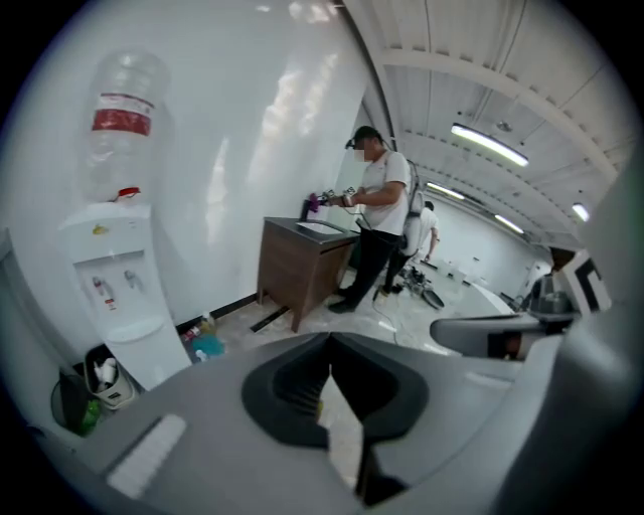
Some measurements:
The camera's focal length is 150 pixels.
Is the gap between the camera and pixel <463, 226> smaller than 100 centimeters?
No.

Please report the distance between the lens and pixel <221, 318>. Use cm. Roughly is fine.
94 centimeters.

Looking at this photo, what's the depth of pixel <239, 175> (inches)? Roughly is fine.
27 inches.

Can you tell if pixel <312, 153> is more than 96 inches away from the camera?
No.

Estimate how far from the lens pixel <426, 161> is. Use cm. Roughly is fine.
263 centimeters.

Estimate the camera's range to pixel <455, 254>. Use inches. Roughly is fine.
133 inches.

